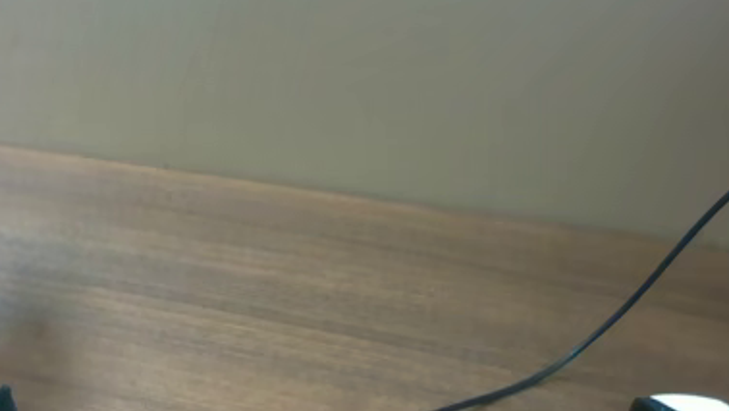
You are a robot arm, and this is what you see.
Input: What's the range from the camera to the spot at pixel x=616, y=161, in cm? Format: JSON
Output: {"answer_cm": 59.1}
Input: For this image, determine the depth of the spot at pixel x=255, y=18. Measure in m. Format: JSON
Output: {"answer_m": 0.576}
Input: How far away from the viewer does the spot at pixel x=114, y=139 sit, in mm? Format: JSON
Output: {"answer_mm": 648}
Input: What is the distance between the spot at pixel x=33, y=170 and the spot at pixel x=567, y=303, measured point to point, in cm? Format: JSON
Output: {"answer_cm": 51.0}
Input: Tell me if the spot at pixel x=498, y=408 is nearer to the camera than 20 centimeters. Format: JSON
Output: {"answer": false}
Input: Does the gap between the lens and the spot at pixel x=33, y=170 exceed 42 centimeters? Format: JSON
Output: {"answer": true}
